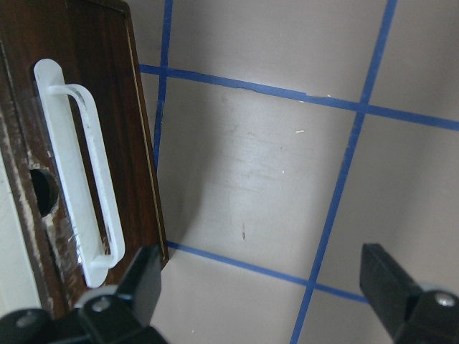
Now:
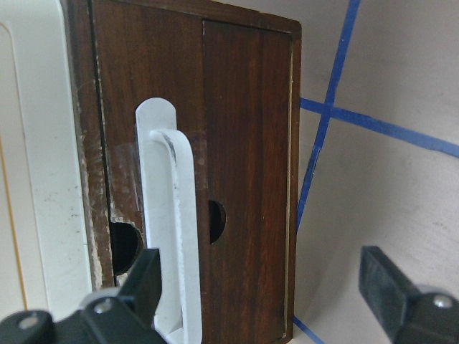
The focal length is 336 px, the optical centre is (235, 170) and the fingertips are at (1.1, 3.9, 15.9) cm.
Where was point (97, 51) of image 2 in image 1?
out of view
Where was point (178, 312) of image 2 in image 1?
[96, 241]
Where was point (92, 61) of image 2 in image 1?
out of view
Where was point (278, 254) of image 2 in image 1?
[148, 190]
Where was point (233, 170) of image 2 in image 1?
[106, 122]
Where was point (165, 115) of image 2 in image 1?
[56, 73]
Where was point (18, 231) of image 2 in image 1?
out of view
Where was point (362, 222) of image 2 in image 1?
[204, 147]
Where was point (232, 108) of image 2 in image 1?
[96, 70]
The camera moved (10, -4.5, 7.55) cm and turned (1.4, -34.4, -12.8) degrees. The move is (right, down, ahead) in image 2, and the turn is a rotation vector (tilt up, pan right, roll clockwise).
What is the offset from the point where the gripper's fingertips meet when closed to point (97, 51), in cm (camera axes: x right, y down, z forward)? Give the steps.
In image 1: out of view, so can't triangulate
Depth ≈ 20.1 cm
Right of the camera = (x − centre x) × depth / focal length = (97 − 235) × 20.1 / 336 = -8.3 cm
Down from the camera = (y − centre y) × depth / focal length = (51 − 170) × 20.1 / 336 = -7.1 cm
Offset = (right, down, depth) − fingertips = (-8.3, -7.1, 20.1) − (1.1, 3.9, 15.9) = (-9.4, -11.0, 4.2) cm
Between the fingers? no
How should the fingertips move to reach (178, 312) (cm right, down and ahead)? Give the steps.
In image 1: (96, 241)
Lens distortion: small
Corrected for the turn = (96, 241) rotated by (-1.4, 34.4, 12.8) degrees = (292, 236)
Parallax in x = 292 − 178 = 114 px
Pixels from centre = 292 − 235 = 57 px
Depth = (focal length × move right − pixels from centre × move ahead) / parallax = (336 × 10 − 57 × 7.55) / 114 = (3360 − 430.35) / 114 = 2929.65 / 114 = 25.7 cm
Right of the camera = (x − centre x) × depth / focal length = (178 − 235) × 25.7 / 336 = -4.4 cm
Down from the camera = (y − centre y) × depth / focal length = (312 − 170) × 25.7 / 336 = 10.9 cm
Offset = (right, down, depth) − fingertips = (-4.4, 10.9, 25.7) − (1.1, 3.9, 15.9) = (-5.5, 7.0, 9.8) cm
Between the fingers? no
